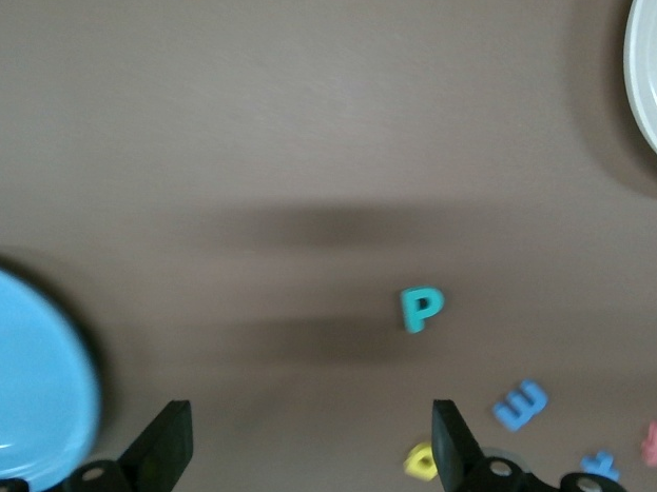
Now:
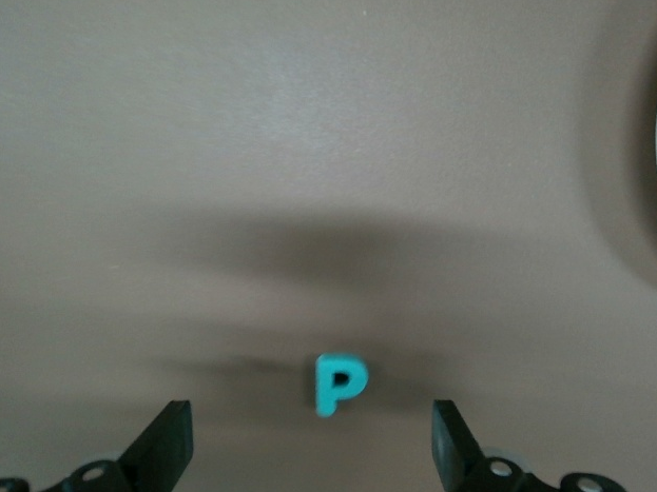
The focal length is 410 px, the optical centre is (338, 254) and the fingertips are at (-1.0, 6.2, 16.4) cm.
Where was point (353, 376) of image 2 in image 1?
[432, 299]
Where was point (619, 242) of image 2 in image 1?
[613, 166]
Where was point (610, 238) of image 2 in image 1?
[605, 164]
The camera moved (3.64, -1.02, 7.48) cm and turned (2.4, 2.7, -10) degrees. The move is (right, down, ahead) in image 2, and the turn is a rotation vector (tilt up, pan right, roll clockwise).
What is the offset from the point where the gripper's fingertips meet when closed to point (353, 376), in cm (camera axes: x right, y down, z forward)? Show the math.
In image 1: (432, 299)
Lens distortion: small
Corrected for the turn = (432, 299) rotated by (-2.4, -2.7, 10) degrees = (402, 330)
Parallax in x = 402 - 353 = 49 px
Pixels from centre = 402 - 338 = 64 px
Depth = (focal length * move right - pixels from centre * move ahead) / parallax = (410 * 3.64 - 64 * 7.48) / 49 = (1492.4 - 478.72) / 49 = 1013.68 / 49 = 20.7 cm
Right of the camera = (x - centre x) * depth / focal length = (353 - 338) * 20.7 / 410 = 0.8 cm
Down from the camera = (y - centre y) * depth / focal length = (376 - 254) * 20.7 / 410 = 6.2 cm
Offset = (right, down, depth) - fingertips = (0.8, 6.2, 20.7) - (-1.0, 6.2, 16.4) = (1.8, 0.0, 4.3) cm
Between the fingers? no
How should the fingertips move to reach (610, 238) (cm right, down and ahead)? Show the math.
In image 1: (605, 164)
Lens distortion: small, but the point shifts too little to triangulate reliably
Depth by eye ~ 20.7 cm
Right of the camera ~ 13.9 cm
Down from the camera ~ -0.8 cm
Offset = (right, down, depth) - fingertips = (13.9, -0.8, 20.7) - (-1.0, 6.2, 16.4) = (14.9, -7.0, 4.3) cm
Between the fingers? no
